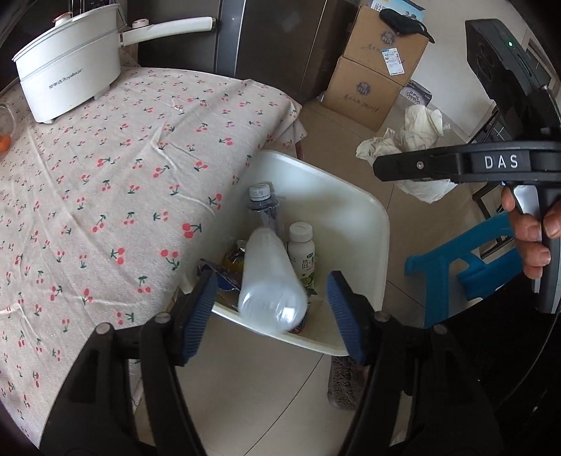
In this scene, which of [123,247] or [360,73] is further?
[360,73]

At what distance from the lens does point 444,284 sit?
374mm

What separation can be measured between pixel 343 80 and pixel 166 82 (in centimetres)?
85.1

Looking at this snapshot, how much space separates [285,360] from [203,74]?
0.572 metres

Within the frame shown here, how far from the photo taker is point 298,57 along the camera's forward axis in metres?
0.576

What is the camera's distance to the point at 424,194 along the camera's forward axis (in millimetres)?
132

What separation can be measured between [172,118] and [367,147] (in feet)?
0.678

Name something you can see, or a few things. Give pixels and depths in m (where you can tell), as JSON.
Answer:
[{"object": "frosted bottle", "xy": [270, 280]}, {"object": "white bin", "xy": [364, 224], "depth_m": 0.307}, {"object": "desk", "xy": [105, 175], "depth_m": 0.166}]

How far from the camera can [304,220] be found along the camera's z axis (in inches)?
14.57

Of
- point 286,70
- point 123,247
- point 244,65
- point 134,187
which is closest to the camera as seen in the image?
point 123,247

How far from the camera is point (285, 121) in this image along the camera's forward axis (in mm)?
300

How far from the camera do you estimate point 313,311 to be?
1.272 feet

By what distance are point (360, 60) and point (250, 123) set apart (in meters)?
0.865

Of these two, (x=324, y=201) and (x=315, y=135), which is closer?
(x=324, y=201)

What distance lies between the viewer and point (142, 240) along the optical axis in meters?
0.144

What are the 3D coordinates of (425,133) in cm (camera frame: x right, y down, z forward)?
(10.3, -5.8, 10.8)

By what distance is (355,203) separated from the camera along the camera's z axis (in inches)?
11.84

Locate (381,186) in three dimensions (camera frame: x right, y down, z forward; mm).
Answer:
(409, -126, 719)
